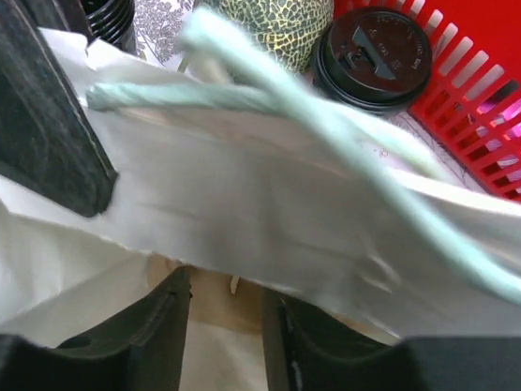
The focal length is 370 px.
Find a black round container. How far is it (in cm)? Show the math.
Location: (371, 63)
Opposite edges: (319, 39), (430, 77)
Size in the image = √((430 - 319)² + (77 - 39)²) = 117 px
Physical size ≈ 8.6 cm
Depth = focal length · physical size / size in the image = 370 · 8.6 / 117 = 27.2 cm
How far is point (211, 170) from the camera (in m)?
0.065
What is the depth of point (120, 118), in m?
0.066
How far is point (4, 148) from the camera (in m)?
0.073
